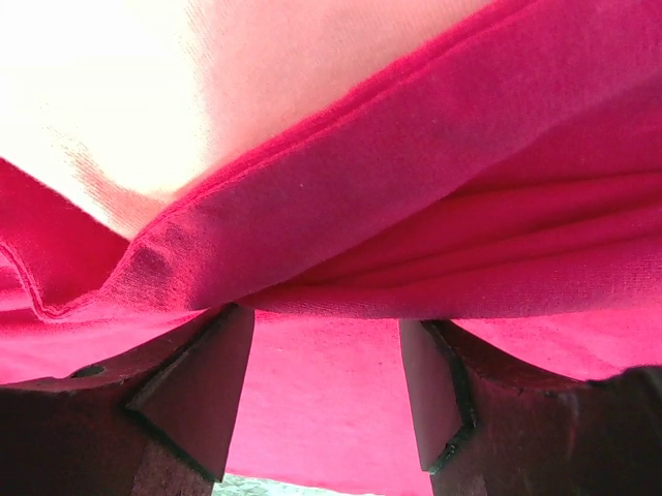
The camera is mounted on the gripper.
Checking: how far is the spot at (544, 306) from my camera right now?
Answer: approximately 10.8cm
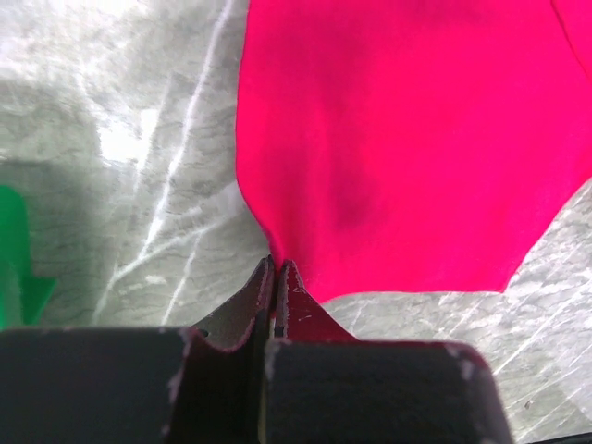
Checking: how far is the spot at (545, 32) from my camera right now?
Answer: approximately 15.3cm
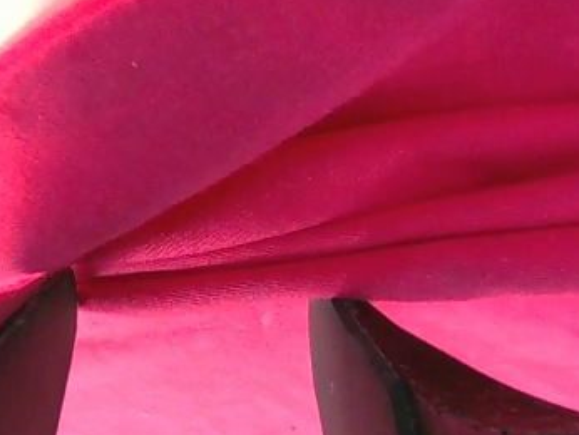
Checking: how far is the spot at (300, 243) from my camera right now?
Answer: approximately 13.6cm
